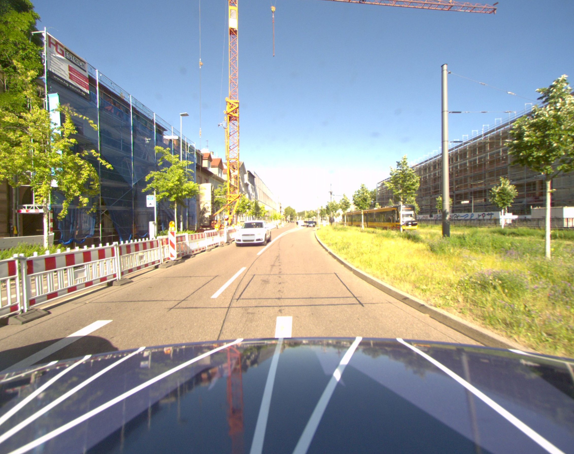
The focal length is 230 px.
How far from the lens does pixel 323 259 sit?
922cm

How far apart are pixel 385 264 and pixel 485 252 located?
460cm

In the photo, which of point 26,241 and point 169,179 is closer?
point 26,241

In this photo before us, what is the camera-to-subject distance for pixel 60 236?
12.1 m

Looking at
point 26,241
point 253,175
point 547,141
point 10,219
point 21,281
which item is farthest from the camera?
point 253,175

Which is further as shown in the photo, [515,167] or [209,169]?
[209,169]

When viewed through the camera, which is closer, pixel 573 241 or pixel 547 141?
pixel 547 141

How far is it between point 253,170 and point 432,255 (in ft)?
219

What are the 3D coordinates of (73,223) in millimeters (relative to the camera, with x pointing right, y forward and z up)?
(-11955, 12599, 187)

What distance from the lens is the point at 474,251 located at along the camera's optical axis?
30.2 feet

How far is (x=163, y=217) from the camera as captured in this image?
21.3m

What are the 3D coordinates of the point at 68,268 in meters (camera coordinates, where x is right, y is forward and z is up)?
(-4.68, 4.84, -0.88)

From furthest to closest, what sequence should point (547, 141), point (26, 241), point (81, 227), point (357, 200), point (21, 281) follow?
1. point (357, 200)
2. point (81, 227)
3. point (26, 241)
4. point (547, 141)
5. point (21, 281)

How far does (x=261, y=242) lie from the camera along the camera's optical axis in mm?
13941

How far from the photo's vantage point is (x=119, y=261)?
6207 mm

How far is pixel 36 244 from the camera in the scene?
8946mm

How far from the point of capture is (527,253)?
773cm

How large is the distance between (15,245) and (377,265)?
497 inches

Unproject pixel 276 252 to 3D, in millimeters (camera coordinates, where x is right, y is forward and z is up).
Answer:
(-564, 11629, -1301)

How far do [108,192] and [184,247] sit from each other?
780 centimetres

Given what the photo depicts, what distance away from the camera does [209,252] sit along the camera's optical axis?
12.7 m

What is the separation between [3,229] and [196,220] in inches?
604

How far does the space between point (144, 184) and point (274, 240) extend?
10955 millimetres
